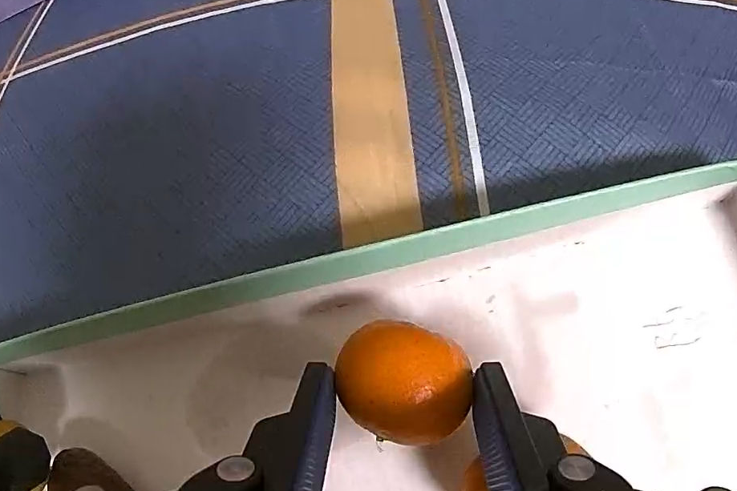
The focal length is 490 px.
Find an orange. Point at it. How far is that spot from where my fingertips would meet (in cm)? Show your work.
Where the fingertips would meet: pixel (402, 385), depth: about 12.9 cm
Orange: pixel (402, 381), depth: about 11.0 cm
Forward = object depth - fingertip depth = 11.0 - 12.9 = -1.9 cm
Right of the fingertips: about 0.0 cm
Down from the fingertips: about -0.6 cm
Total distance = sqrt(forward^2 + right^2 + down^2) = sqrt((-1.9)^2 + 0.0^2 + (-0.6)^2) = 2.0 cm
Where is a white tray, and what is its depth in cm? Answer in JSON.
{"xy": [666, 316], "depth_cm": 14.2}
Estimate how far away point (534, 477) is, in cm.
7.8
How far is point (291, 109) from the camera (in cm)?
17.1
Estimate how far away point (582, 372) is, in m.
0.14
